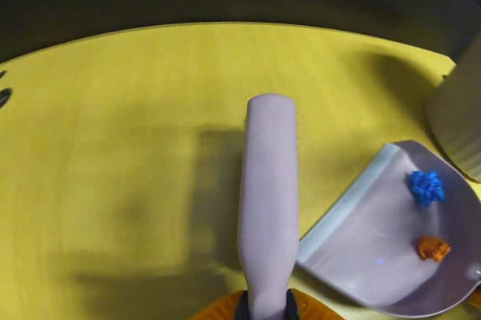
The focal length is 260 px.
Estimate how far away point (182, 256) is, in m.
0.188
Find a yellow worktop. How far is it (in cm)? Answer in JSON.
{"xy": [92, 205], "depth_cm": 18.7}
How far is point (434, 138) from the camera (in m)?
0.301
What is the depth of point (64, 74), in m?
0.238
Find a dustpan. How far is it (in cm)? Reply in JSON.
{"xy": [367, 245], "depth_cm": 21.6}
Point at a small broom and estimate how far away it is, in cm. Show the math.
Location: (267, 205)
Edges: (243, 270), (292, 270)
Span in the image = 292 - 243 = 49 px
Physical span ≈ 2.5 cm
Distance = focal length * physical span / span in the image = 260 * 2.5 / 49 = 13.3 cm
